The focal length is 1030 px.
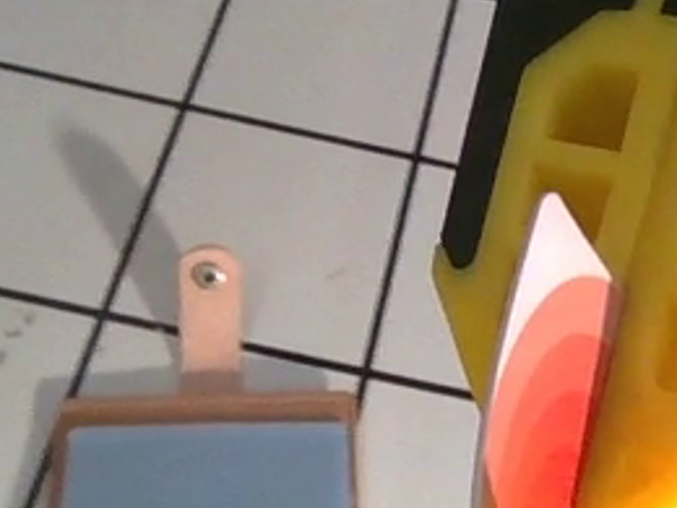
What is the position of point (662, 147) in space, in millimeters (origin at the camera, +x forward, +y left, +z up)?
(110, -36, 12)

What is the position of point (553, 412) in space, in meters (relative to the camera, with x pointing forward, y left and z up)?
(0.101, -0.021, -0.016)

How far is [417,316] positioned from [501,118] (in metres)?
0.28

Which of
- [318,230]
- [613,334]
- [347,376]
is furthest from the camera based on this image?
[318,230]

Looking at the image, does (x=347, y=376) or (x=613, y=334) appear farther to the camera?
(x=347, y=376)

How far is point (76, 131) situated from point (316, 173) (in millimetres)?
99

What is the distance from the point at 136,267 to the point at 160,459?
80 mm

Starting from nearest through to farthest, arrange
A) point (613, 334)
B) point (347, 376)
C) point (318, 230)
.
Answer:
point (613, 334) < point (347, 376) < point (318, 230)

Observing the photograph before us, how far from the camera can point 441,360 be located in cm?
38.9

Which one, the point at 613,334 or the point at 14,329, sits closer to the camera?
the point at 613,334

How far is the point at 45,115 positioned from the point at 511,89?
34.4 centimetres

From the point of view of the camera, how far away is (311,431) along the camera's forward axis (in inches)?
14.42

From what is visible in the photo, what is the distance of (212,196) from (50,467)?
121 millimetres

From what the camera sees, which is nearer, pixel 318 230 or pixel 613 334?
pixel 613 334

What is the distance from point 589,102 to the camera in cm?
12.0

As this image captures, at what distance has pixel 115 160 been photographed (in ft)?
1.40

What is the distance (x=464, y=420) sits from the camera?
37.8cm

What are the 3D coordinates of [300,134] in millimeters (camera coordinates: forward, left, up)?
(437, 15, 50)

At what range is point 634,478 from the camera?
106 millimetres

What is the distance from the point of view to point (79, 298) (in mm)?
397

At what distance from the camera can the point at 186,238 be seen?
0.41 metres

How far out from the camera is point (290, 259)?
1.339ft

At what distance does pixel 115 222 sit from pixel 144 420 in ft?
0.28
